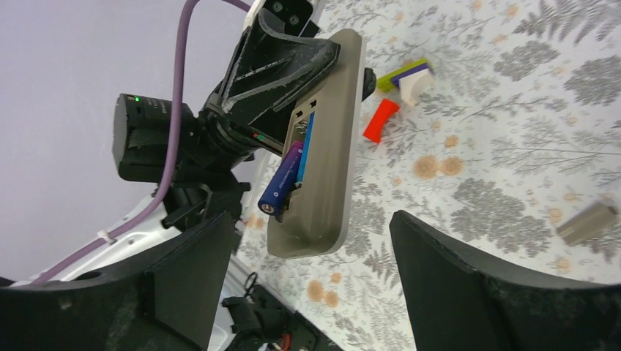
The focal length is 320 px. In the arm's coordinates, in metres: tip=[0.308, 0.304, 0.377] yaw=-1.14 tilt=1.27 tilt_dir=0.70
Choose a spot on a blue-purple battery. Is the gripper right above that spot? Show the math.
Blue-purple battery: at (279, 188)
Going straight down, the gripper lands at: (311, 217)
Gap right in the image ≈ -0.007 m
Gap up in the image ≈ 0.012 m
Image right, in the arm's axes = (cos(yaw), sin(yaw)) = (cos(-1.14), sin(-1.14)) = (0.418, -0.909)
Image up, in the arm's axes = (-sin(yaw), cos(yaw)) = (0.909, 0.418)
Move = gap right × image right + gap up × image up = -0.007 × (0.418, -0.909) + 0.012 × (0.909, 0.418) = (0.008, 0.011) m
Goal = tip + move = (0.308, 0.304) + (0.008, 0.011) = (0.316, 0.315) m
Distance to move = √(0.008² + 0.011²) = 0.014 m
Lined up (within 0.02 m)? 0.014 < 0.02, so yes
